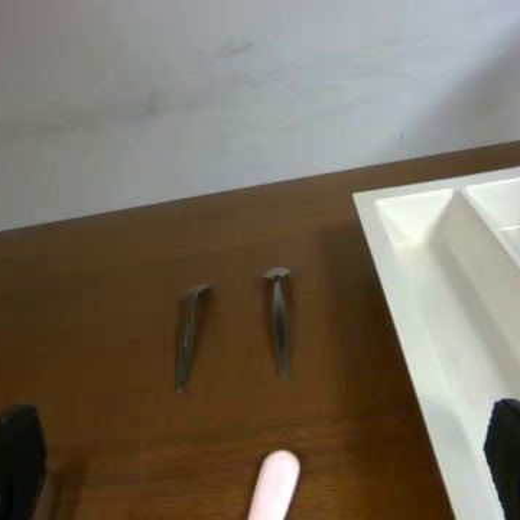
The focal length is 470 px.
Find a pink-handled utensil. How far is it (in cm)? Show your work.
Location: (278, 475)
Edges: (258, 482), (293, 491)
Apparent span = √((293 − 258)² + (491 − 482)²) = 36 px
Real span ≈ 1.9 cm
Depth = focal length × real span / apparent span = 470 × 1.9 / 36 = 24.8 cm
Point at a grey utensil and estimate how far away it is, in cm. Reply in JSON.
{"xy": [278, 273], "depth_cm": 43.2}
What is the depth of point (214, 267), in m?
0.465
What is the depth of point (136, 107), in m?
0.570
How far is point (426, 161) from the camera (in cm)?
58.6
